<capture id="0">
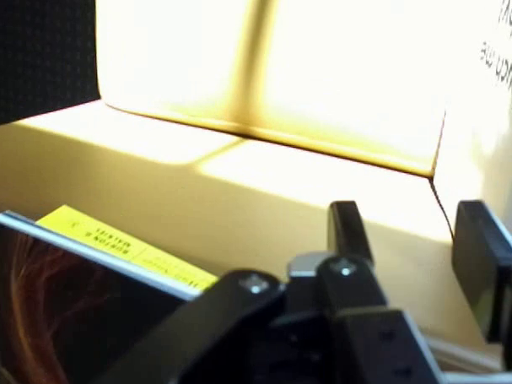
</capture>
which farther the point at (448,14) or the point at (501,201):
The point at (448,14)
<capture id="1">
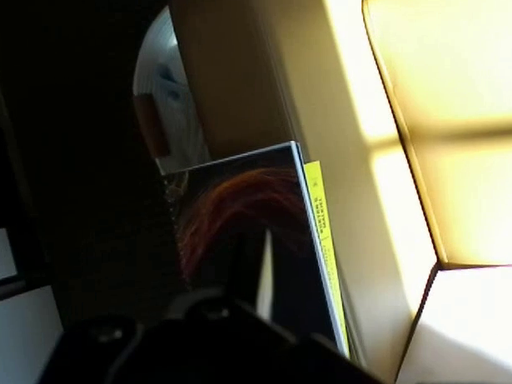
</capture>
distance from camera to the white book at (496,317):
61.8 cm
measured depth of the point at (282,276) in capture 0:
39.4 cm
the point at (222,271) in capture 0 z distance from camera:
39.3 cm
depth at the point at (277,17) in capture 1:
57.1 cm
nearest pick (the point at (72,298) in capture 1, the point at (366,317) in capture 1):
The point at (366,317) in capture 1
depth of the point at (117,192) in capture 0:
48.6 cm
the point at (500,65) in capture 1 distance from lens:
64.4 cm
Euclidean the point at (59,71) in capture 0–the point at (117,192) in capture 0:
78.8 cm
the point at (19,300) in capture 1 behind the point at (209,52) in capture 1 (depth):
138.1 cm
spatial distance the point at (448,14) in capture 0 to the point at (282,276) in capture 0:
26.8 cm
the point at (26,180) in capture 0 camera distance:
49.4 cm
